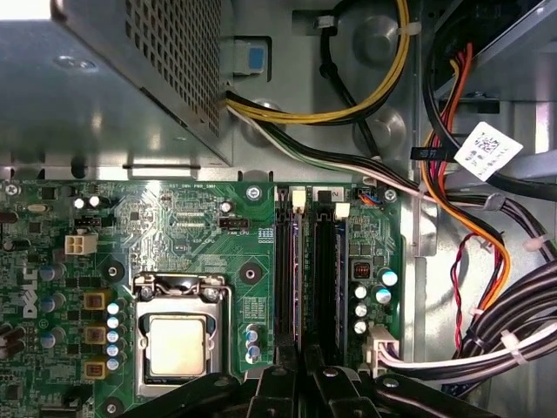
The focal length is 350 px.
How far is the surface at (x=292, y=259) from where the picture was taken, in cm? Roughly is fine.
~17 cm
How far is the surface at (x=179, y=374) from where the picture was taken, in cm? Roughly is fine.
~18 cm
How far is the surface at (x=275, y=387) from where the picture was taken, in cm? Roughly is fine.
~10 cm
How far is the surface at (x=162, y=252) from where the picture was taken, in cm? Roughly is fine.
~19 cm
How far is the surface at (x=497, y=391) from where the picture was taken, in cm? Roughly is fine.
~20 cm
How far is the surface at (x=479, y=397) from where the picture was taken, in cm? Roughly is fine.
~13 cm
